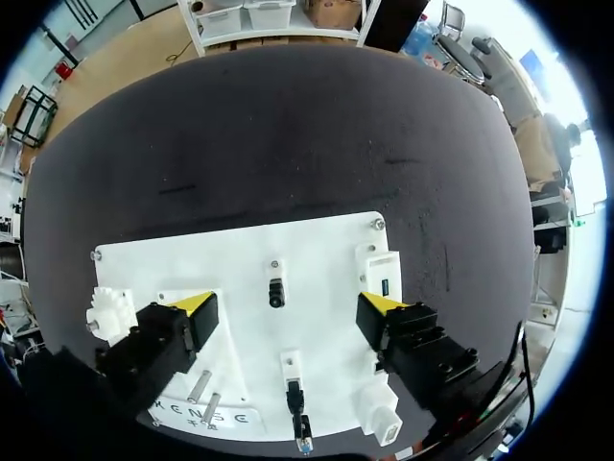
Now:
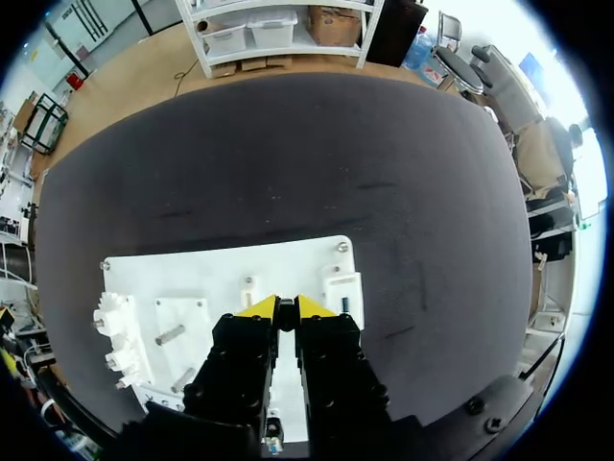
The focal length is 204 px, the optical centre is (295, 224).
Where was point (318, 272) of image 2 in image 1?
[352, 252]
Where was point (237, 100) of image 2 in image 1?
[249, 67]
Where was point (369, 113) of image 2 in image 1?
[390, 89]
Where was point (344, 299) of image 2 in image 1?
[384, 281]
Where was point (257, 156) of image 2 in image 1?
[276, 123]
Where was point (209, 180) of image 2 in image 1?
[220, 149]
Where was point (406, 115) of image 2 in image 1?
[423, 95]
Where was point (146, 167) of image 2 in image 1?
[143, 140]
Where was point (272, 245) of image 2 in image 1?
[300, 222]
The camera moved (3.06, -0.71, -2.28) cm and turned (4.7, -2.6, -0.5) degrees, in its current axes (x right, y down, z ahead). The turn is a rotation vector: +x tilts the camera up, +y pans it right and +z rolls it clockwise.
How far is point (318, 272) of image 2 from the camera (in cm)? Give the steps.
Match in image 1: (352, 252)
Lens distortion: small
With the camera's turn undone = (352, 252) rotated by (-4.7, 2.6, 0.5) degrees = (363, 270)
Parallax in x = 363 - 318 = 45 px
Pixels from centre = 363 - 295 = 68 px
Depth = (focal length · move right - pixels from centre · move ahead) / parallax = (204 · 3.06 - 68 · (-2.28)) / 45 = (624.24 - (-155.04)) / 45 = 779.28 / 45 = 17.3 cm
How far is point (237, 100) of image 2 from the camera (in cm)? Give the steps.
Match in image 1: (249, 67)
Lens distortion: too large to triangulate
Estimated depth ≈ 21.3 cm
